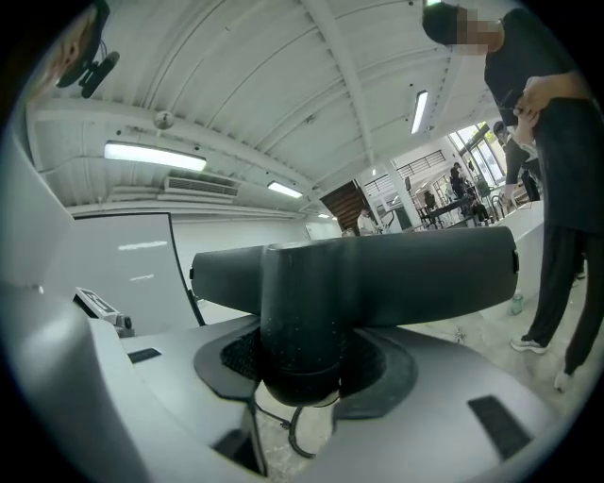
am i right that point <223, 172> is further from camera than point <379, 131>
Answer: No.
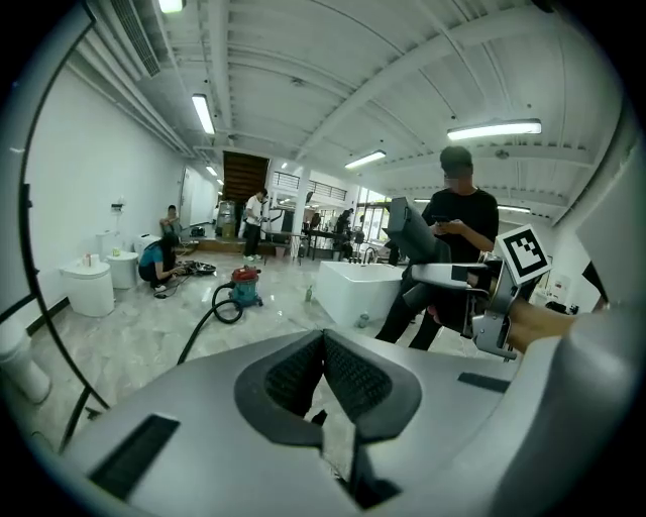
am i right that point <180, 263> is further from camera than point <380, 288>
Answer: Yes.
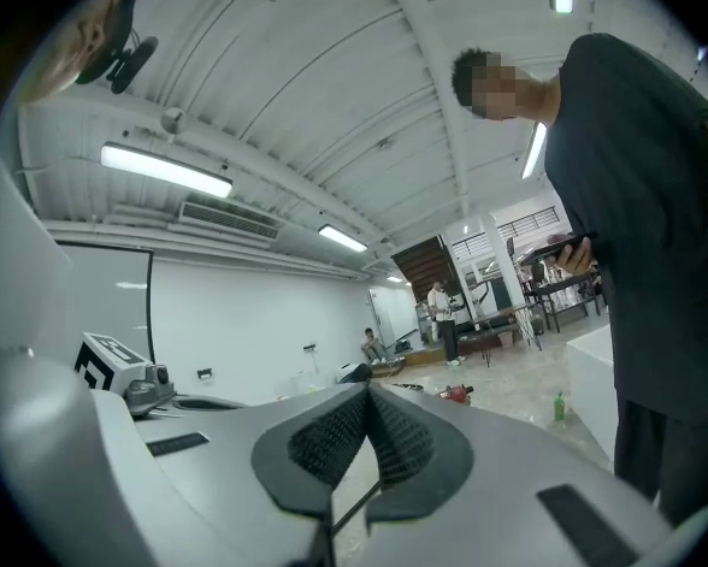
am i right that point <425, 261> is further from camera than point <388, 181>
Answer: Yes.
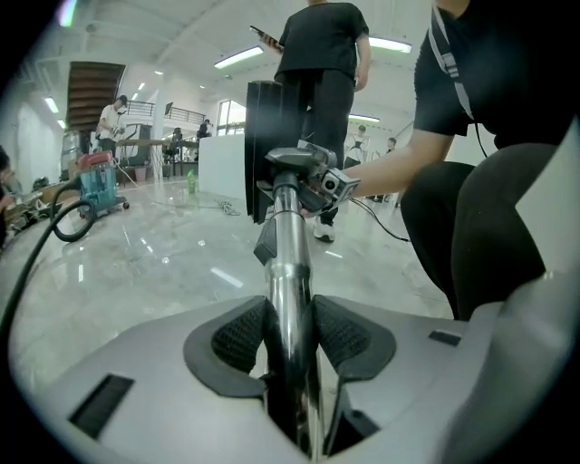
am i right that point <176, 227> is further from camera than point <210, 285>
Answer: Yes.
